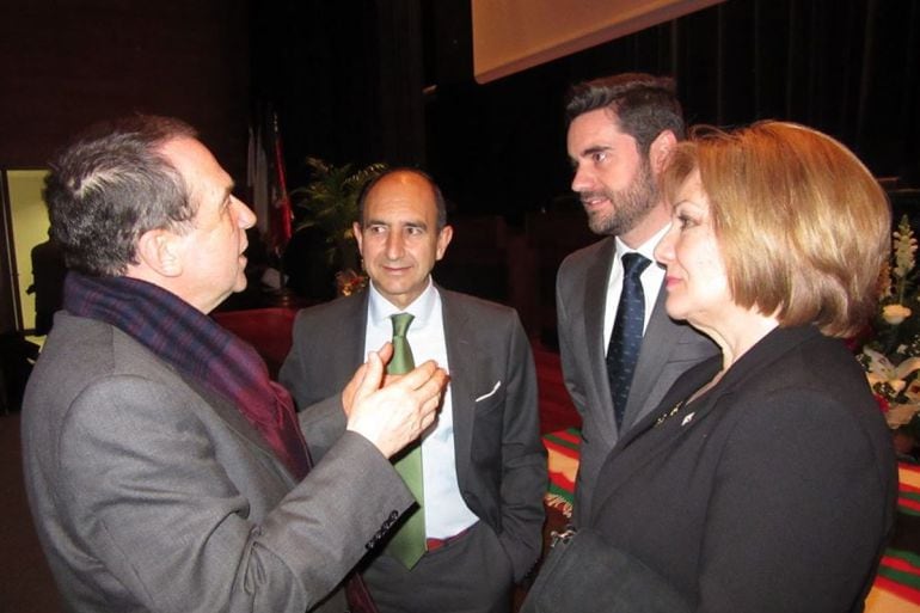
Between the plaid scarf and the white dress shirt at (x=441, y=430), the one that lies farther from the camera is the white dress shirt.
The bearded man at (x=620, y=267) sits one thousand three hundred three millimetres from the camera.
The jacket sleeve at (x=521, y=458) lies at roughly one thousand two hundred eighty-four millimetres from the camera.
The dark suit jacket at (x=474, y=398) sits one thousand two hundred eighteen millimetres from the camera.
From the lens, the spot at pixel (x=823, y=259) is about seven hundred eighty-four millimetres away.
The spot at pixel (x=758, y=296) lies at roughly eight hundred nine millimetres from the camera.
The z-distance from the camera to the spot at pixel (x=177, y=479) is seven hundred twenty-three millimetres.
